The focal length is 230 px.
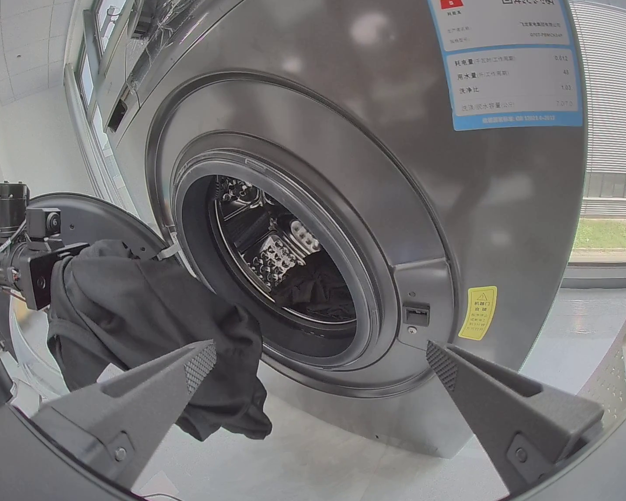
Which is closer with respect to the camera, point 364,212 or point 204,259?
point 364,212

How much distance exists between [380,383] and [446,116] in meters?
0.296

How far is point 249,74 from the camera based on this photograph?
124 millimetres

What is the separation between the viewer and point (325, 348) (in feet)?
1.091

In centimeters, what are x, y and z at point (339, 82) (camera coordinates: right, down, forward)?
(1.4, -9.0, 10.3)

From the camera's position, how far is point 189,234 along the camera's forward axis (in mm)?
329

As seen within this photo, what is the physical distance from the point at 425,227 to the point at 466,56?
0.310 ft

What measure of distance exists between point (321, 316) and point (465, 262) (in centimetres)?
30.4

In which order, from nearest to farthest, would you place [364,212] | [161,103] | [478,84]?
[478,84], [364,212], [161,103]

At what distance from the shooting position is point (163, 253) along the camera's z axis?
1.158 ft

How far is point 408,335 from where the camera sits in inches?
7.59

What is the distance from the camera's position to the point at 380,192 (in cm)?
13.3

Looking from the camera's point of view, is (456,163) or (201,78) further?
(201,78)

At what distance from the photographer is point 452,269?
132mm

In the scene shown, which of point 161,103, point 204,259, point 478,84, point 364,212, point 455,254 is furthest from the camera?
point 204,259

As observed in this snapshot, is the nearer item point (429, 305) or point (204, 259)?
point (429, 305)

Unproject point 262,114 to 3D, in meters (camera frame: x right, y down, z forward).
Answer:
(-0.036, -0.096, 0.142)

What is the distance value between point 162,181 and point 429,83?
33.3 cm

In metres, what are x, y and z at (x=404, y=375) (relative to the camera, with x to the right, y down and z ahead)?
(0.101, 0.142, 0.229)

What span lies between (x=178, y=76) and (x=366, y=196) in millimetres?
197

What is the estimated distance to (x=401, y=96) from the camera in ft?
0.304

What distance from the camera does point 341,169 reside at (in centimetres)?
13.9

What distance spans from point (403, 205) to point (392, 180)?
0.017 meters
